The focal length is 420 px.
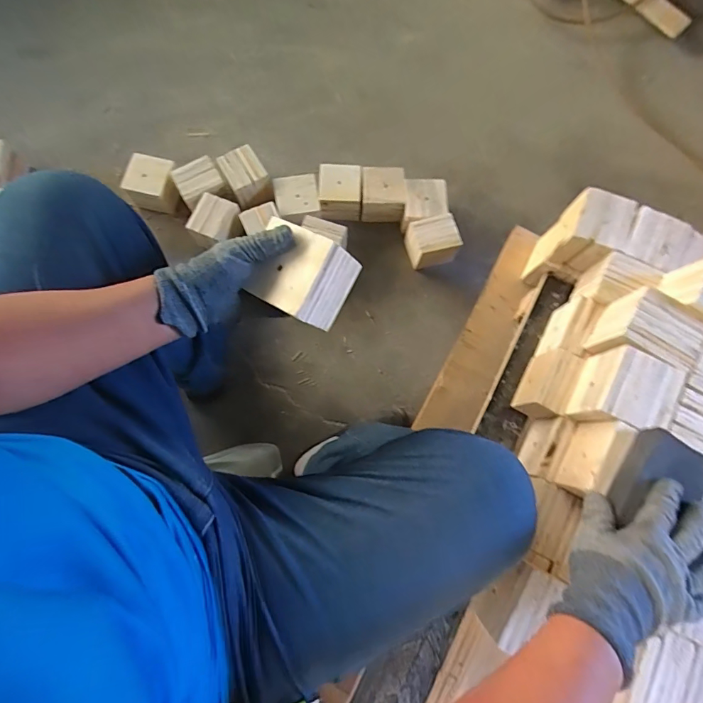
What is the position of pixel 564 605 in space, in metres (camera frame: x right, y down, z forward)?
(0.187, 0.223, 0.372)

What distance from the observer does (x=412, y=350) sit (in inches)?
37.42

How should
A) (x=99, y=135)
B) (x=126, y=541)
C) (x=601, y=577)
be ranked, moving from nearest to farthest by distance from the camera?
(x=126, y=541) → (x=601, y=577) → (x=99, y=135)

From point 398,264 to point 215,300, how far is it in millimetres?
597

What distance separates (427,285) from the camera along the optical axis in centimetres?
99.7

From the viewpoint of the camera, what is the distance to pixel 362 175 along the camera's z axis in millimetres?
952

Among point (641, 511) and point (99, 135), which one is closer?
point (641, 511)

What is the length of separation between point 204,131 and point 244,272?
795 mm

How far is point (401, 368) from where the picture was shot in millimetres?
933

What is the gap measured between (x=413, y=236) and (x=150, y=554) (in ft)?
2.543

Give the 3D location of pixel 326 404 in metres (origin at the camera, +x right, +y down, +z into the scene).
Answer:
(-0.054, 0.114, 0.911)

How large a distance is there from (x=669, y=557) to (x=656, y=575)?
0.95 inches

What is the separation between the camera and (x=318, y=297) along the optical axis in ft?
1.527

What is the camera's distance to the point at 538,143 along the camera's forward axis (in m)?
1.071

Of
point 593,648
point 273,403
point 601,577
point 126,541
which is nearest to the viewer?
point 126,541

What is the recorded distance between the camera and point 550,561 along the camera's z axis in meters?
0.558

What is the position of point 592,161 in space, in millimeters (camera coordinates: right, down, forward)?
(602, -474, 1059)

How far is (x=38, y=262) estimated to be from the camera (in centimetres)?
43.5

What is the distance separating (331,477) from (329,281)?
0.223m

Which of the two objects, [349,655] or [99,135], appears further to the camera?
[99,135]

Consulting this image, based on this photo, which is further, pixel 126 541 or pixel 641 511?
pixel 641 511

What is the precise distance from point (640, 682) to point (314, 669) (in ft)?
1.127

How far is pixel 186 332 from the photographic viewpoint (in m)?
0.462
